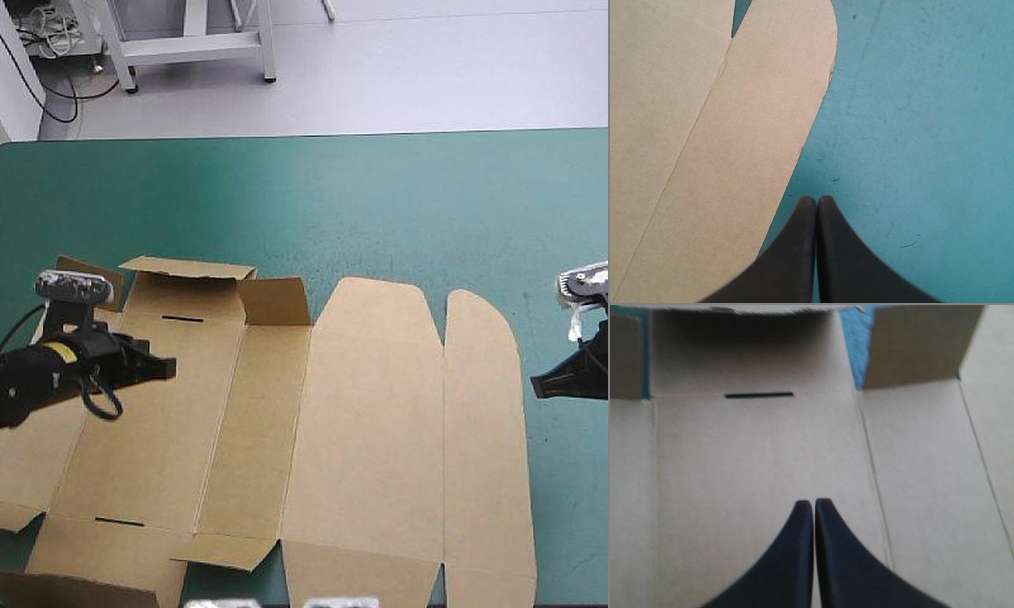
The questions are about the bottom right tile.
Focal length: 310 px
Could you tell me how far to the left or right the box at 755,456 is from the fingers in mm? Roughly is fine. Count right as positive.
-46
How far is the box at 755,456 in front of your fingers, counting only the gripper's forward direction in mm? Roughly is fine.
140
